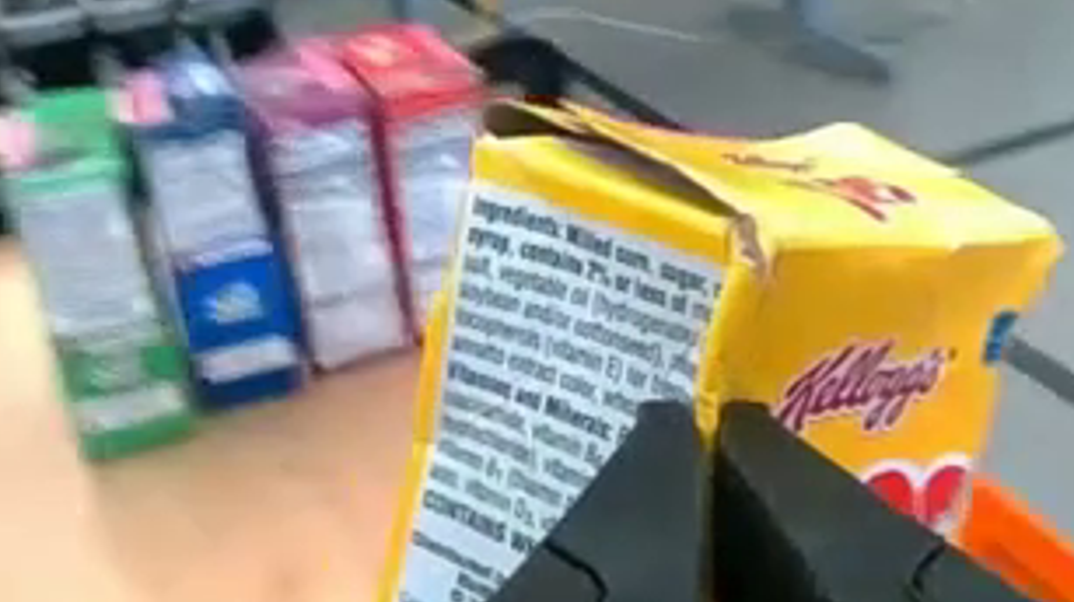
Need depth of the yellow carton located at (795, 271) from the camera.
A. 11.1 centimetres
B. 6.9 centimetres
A
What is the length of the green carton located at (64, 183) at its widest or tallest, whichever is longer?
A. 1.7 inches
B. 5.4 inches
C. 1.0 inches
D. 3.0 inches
B
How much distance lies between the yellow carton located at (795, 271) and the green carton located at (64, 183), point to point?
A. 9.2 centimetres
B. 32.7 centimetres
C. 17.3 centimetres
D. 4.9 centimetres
B
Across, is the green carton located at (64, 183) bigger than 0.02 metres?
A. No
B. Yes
B
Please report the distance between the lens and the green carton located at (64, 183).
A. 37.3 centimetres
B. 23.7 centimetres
A
